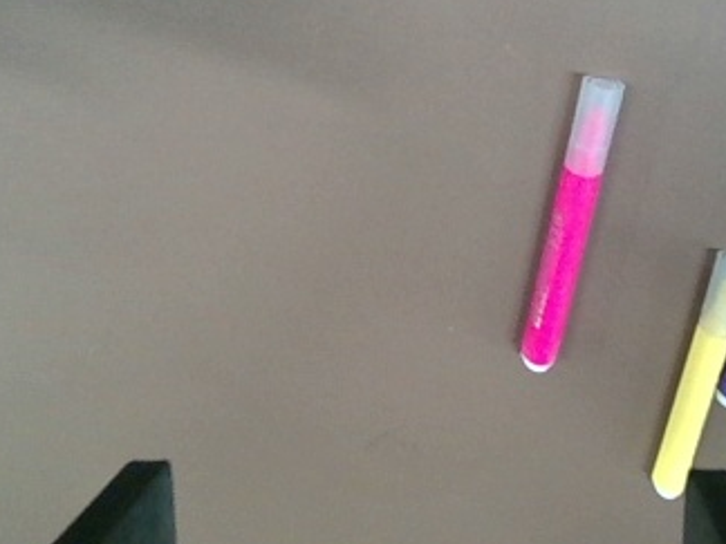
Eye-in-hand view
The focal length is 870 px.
the yellow pen at (x=702, y=372) side relative to gripper (left/right) - right
pixel of the pink marker - (x=568, y=222)
